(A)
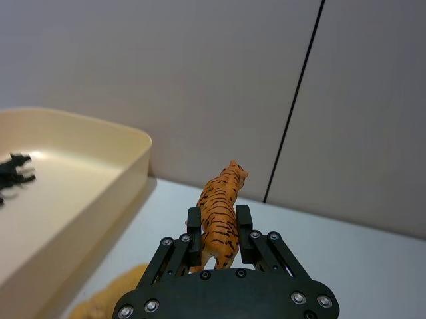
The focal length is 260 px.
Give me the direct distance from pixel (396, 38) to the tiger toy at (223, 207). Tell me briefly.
approx 31.7 cm

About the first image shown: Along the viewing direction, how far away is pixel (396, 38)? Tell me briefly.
I'd say 31.5 cm.

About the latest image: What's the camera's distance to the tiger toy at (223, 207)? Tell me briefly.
The tiger toy at (223, 207) sits about 16.6 cm away.

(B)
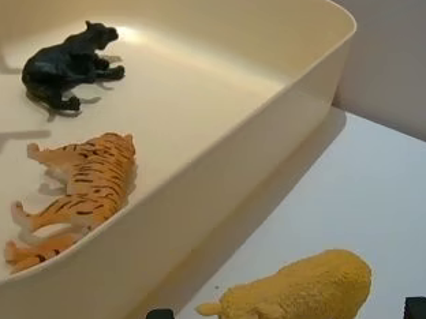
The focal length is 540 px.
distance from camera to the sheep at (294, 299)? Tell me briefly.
I'd say 20.7 cm.

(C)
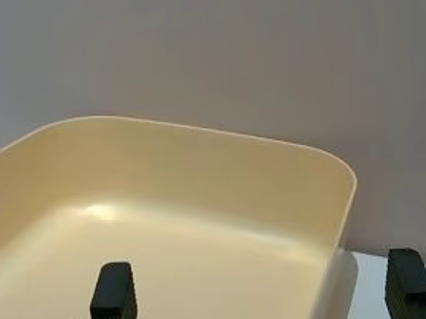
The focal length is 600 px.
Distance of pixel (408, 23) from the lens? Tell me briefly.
About 37.7 cm from the camera.

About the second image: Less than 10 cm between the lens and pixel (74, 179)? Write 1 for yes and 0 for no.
0

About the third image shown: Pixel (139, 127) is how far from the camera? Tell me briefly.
46.8 cm, roughly.

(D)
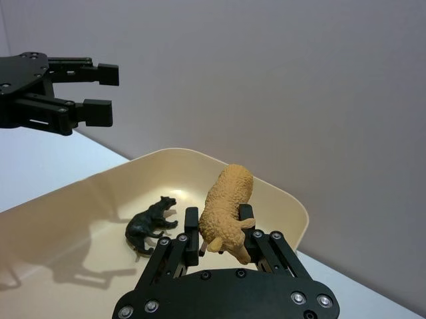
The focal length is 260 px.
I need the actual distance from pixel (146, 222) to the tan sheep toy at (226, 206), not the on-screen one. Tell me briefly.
My estimate is 20.9 cm.

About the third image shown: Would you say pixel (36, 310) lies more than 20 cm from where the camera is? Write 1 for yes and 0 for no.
1

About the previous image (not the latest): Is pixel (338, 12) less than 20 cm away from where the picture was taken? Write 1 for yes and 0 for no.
0

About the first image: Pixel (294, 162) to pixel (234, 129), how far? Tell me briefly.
approx 11.0 cm

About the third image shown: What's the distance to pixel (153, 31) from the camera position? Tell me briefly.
44.1 cm, roughly.

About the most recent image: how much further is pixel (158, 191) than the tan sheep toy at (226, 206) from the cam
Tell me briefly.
It's 26.6 cm farther away.

